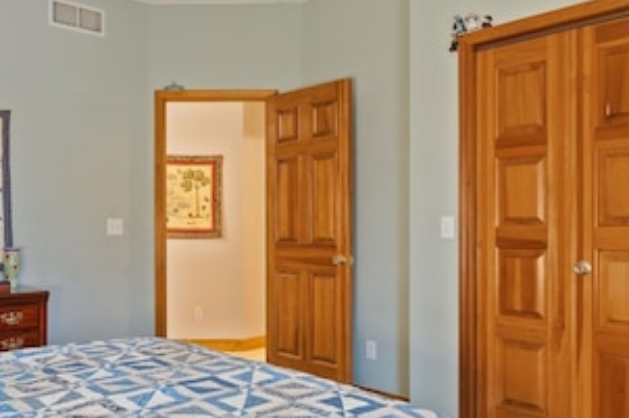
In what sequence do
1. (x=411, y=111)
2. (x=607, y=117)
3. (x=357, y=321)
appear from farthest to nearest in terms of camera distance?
(x=357, y=321) > (x=411, y=111) > (x=607, y=117)

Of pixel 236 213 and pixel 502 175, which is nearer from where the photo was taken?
pixel 502 175

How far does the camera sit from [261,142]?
20.9ft

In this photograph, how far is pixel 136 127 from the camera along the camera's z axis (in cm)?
450

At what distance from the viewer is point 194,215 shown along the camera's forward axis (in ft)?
20.2

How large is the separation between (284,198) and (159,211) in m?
0.90

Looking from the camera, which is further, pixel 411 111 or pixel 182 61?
pixel 182 61

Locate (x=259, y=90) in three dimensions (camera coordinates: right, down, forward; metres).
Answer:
(-0.42, -0.86, 4.69)

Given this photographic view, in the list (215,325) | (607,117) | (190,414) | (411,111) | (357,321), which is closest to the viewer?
(190,414)

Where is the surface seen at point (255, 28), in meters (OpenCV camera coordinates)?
(-0.45, -1.31, 4.69)

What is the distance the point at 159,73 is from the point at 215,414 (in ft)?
11.3

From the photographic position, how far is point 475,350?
3.34m

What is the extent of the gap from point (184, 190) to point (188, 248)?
57cm

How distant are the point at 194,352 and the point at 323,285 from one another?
6.73 ft

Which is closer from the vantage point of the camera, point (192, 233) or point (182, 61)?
point (182, 61)

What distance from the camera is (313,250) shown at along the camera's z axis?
14.5ft

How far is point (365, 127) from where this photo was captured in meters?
4.29

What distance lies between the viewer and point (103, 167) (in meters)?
4.31

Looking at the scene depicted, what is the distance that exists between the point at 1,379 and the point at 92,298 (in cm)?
230

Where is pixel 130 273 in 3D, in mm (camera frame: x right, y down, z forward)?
(-1304, 456, 4417)

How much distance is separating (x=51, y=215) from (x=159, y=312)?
3.50 ft

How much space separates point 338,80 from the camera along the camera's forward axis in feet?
14.4

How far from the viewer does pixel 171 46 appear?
15.2 feet
